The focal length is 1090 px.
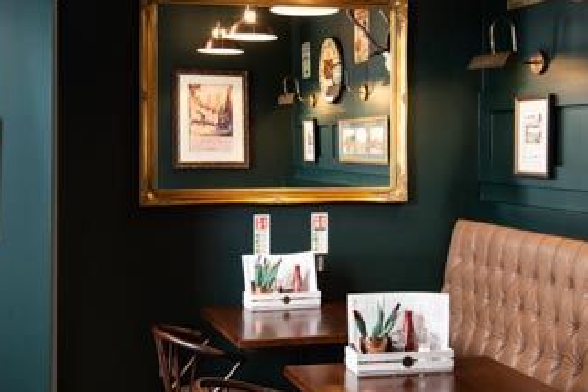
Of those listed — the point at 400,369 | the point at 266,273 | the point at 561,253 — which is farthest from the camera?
the point at 266,273

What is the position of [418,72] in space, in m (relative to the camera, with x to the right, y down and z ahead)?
(0.66, -0.66, 5.81)

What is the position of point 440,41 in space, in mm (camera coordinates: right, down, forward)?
(785, -829, 5824)

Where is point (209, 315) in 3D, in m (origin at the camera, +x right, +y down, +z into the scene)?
(-0.39, 0.56, 5.09)

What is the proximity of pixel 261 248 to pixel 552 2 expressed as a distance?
1879 mm

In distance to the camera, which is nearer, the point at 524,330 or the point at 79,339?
the point at 524,330

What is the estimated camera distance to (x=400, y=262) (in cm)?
582

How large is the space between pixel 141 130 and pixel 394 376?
2.34m

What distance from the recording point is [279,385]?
18.6 feet

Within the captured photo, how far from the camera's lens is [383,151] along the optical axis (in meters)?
5.77

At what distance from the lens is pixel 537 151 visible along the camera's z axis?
16.6ft

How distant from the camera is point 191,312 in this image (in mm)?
5526

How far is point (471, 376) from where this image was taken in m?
3.57

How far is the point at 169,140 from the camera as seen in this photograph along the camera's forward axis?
17.9ft

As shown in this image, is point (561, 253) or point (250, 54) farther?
point (250, 54)

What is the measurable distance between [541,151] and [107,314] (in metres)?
2.25

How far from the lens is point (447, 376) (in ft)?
11.7

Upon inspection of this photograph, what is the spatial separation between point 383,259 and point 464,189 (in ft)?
1.91

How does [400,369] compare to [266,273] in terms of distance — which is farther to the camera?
[266,273]

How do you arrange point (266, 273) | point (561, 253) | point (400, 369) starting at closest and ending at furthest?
point (400, 369) < point (561, 253) < point (266, 273)

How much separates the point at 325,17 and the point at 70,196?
158 centimetres

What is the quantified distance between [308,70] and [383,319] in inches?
91.6

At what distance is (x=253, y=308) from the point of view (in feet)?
16.8
